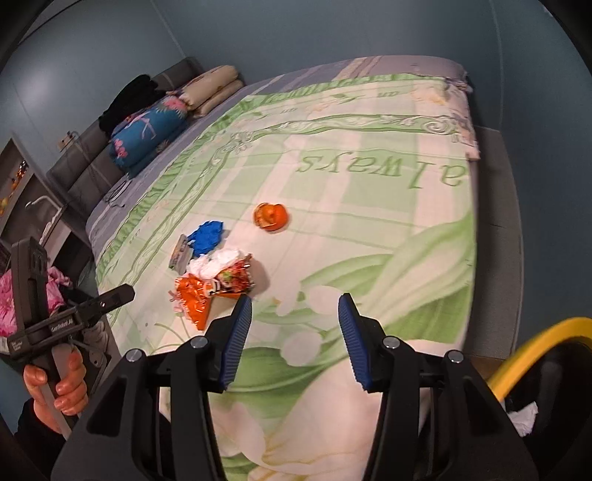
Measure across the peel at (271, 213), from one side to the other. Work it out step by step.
Real span ≈ 4.9 cm
Edges: (271, 203), (271, 231)
Apparent span = 231 − 203 = 28 px
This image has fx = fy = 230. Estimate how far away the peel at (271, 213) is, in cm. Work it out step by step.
Distance from the camera = focal length × real span ÷ apparent span = 230 × 4.9 ÷ 28 = 40.2 cm
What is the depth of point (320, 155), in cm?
46.9
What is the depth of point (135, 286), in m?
0.460
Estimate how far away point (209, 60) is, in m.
1.624
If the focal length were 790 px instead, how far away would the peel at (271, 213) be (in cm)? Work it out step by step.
Distance from the camera = focal length × real span ÷ apparent span = 790 × 4.9 ÷ 28 = 138.3 cm
